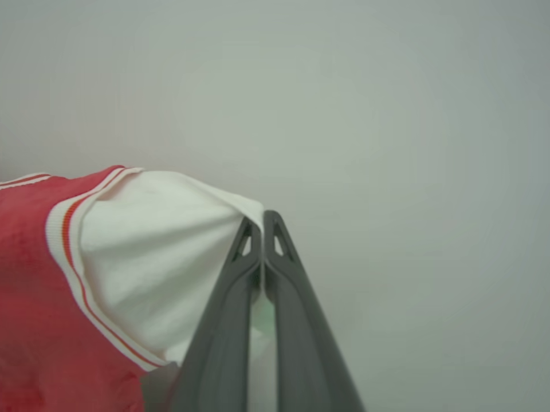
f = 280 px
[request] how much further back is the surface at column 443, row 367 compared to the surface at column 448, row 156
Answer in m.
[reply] 0.122
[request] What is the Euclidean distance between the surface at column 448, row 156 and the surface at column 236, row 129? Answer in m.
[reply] 0.153
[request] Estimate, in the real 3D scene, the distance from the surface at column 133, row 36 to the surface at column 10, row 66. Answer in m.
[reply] 0.101
